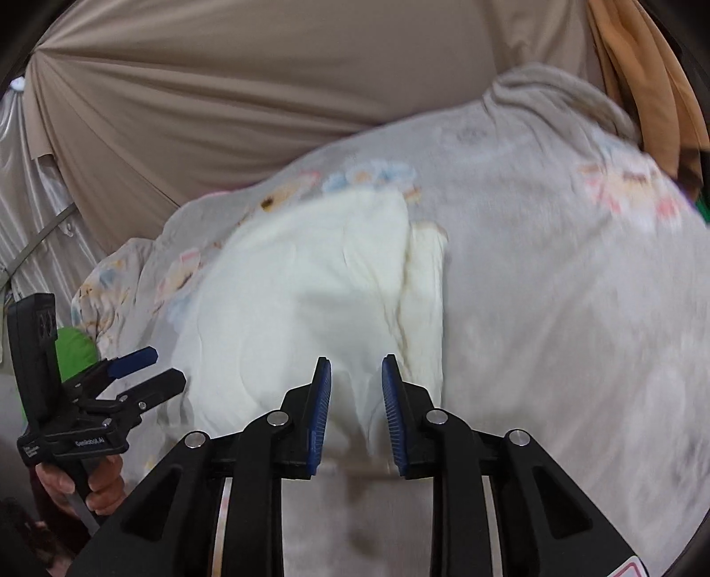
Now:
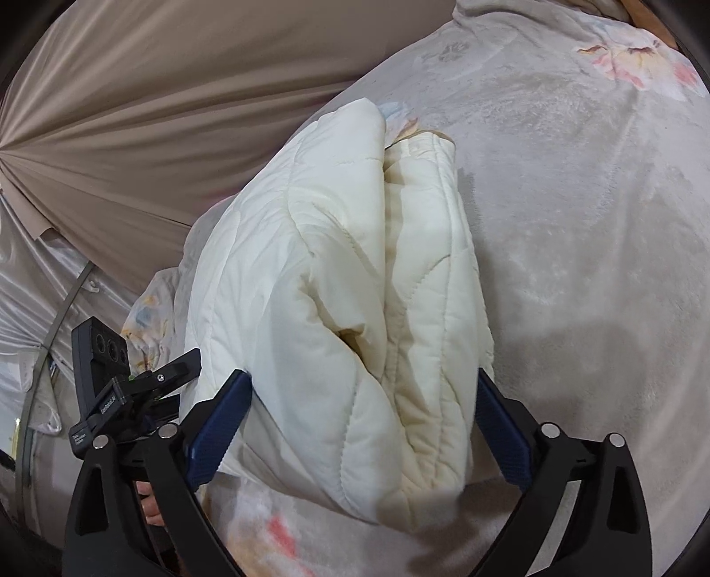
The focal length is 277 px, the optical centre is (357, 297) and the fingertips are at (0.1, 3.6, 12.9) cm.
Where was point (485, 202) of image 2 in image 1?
[457, 282]
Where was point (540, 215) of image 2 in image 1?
[495, 302]
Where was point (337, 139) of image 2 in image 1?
[377, 232]
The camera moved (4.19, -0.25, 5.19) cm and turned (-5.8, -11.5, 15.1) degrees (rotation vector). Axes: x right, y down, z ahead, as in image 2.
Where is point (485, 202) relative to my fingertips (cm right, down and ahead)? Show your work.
Match in image 1: (457, 282)
Lens distortion: too large to triangulate
Estimated depth ≈ 17.7 cm
Right of the camera ≈ 9.3 cm
Down from the camera ≈ -6.9 cm
From the fingertips = (right, down, depth) − fingertips = (9.3, -6.9, 17.7) − (0.1, 3.6, 12.9) = (9.2, -10.5, 4.8) cm
Would closing now pinch that exact spot? no
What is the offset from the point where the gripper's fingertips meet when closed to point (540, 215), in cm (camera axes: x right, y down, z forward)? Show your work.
Match in image 1: (495, 302)
Lens distortion: too large to triangulate
Estimated depth ≈ 14.0 cm
Right of the camera ≈ 11.5 cm
Down from the camera ≈ -5.2 cm
From the fingertips = (right, down, depth) − fingertips = (11.5, -5.2, 14.0) − (0.1, 3.6, 12.9) = (11.4, -8.8, 1.1) cm
Would closing now pinch that exact spot? no
